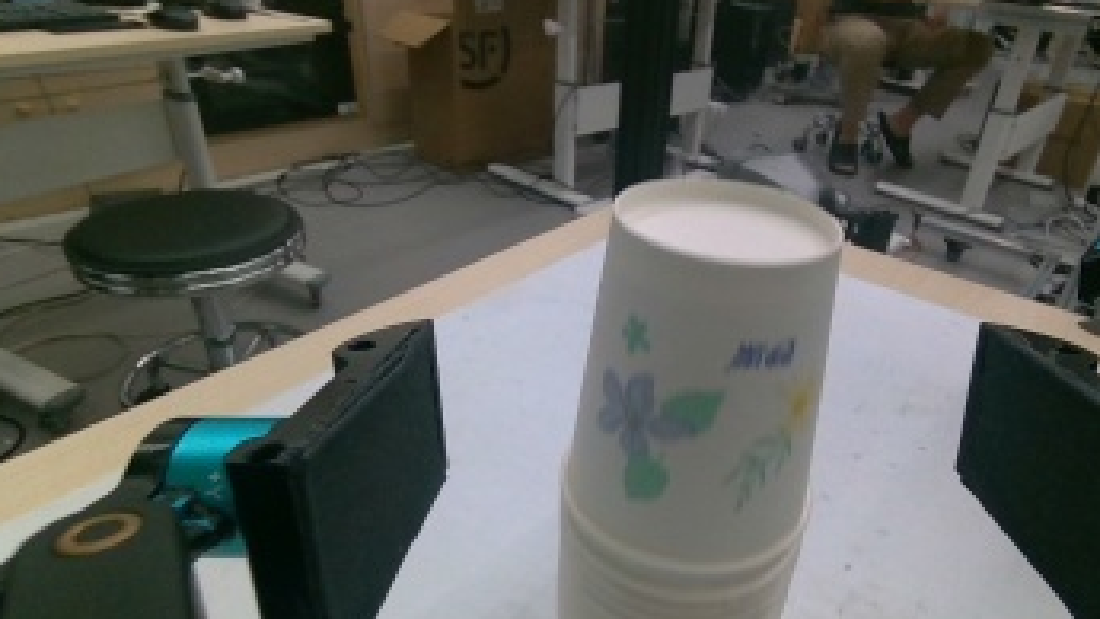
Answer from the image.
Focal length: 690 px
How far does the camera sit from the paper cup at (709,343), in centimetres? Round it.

15 centimetres.

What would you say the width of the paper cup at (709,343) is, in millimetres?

55 millimetres.

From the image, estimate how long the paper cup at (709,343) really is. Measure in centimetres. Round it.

9 centimetres.

